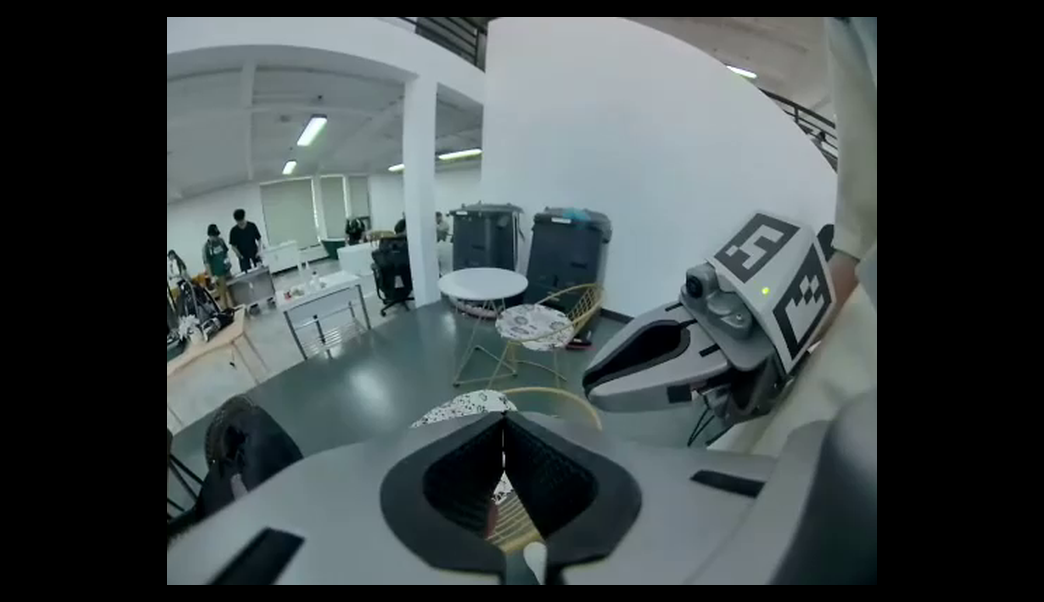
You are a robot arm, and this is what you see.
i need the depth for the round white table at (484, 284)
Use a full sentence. Along the camera's viewing axis, the round white table at (484, 284) is 3.7ft out.
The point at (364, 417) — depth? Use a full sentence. In this image, the depth of the point at (364, 417) is roughly 3.1ft.
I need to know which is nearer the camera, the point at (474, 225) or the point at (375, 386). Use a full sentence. Of the point at (375, 386) and the point at (474, 225), the one nearer the lens is the point at (375, 386).
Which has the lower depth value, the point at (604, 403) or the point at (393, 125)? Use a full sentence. When the point at (604, 403) and the point at (393, 125) are compared by distance to the camera, the closer is the point at (604, 403).
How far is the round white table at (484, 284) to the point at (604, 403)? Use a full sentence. The round white table at (484, 284) and the point at (604, 403) sit about 3.3ft from each other.
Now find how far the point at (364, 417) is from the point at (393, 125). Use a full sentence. In the real scene, the point at (393, 125) and the point at (364, 417) are separated by 13.0ft, point to point.
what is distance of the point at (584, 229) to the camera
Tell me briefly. Measured from the camera, the point at (584, 229) is 4.6ft away.
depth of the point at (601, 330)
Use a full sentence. The z-distance from the camera to the point at (601, 330) is 6.6ft.
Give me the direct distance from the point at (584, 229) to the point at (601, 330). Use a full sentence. The distance from the point at (584, 229) to the point at (601, 330) is 3.4ft.
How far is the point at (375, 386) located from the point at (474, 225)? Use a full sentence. Going straight from the point at (375, 386) to the point at (474, 225) covers 4.9ft.
